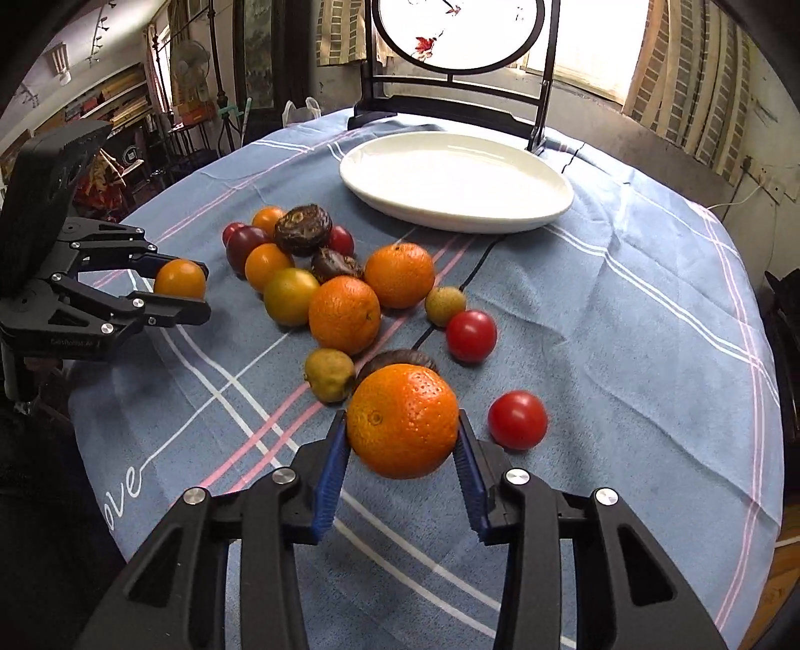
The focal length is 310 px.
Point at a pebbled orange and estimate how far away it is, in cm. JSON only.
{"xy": [403, 420], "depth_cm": 9.5}
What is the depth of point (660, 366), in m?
0.176
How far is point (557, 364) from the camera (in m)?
0.169
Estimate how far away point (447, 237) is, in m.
0.257
